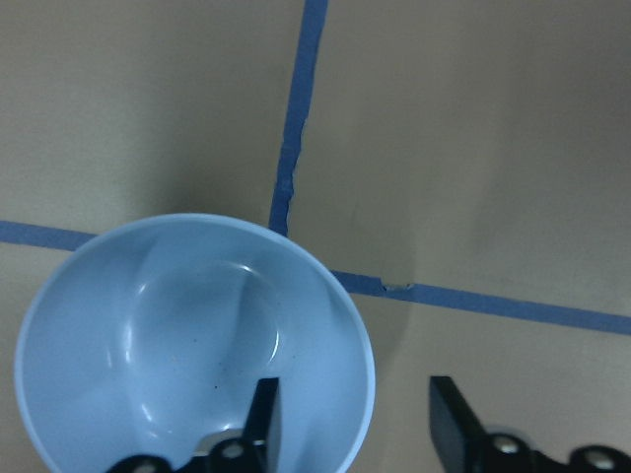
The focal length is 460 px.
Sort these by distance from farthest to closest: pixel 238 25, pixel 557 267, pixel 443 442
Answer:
pixel 557 267
pixel 238 25
pixel 443 442

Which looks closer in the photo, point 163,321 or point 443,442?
point 443,442

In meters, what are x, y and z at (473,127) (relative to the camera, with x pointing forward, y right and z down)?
(0.214, 0.073, -0.052)

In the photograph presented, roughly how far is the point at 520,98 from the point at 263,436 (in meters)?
0.184

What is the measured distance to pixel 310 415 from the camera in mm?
202

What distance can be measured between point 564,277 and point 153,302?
0.203m

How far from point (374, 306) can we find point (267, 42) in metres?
0.134

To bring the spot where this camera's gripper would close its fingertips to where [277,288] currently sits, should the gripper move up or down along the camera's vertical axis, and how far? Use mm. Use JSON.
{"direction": "up", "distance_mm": 33}

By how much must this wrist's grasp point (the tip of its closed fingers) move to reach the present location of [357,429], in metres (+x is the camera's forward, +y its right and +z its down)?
(0.016, 0.003, 0.016)

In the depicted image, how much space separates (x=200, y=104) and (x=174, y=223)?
6.9cm

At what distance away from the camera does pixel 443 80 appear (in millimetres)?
209

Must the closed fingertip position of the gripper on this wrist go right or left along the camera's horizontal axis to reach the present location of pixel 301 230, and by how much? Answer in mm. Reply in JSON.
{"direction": "left", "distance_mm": 21}

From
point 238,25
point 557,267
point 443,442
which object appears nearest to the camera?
point 443,442

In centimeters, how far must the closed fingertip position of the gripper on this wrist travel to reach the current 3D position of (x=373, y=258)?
8.1

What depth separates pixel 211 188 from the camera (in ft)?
0.700

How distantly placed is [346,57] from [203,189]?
0.089 metres

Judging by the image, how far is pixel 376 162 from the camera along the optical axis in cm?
21.5

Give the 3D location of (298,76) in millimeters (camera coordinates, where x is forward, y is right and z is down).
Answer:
(206, -9, -73)

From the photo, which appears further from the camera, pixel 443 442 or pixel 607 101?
pixel 607 101

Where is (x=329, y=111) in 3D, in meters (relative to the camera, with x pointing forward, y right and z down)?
(0.209, 0.005, -0.058)

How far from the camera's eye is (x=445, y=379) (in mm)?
151

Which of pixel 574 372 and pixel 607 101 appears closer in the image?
pixel 607 101

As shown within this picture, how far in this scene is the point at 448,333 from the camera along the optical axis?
0.234 metres

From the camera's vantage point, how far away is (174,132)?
20.8 centimetres

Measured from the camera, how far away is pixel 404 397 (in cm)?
23.9

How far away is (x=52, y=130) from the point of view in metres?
0.205

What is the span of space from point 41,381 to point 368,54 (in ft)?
0.628
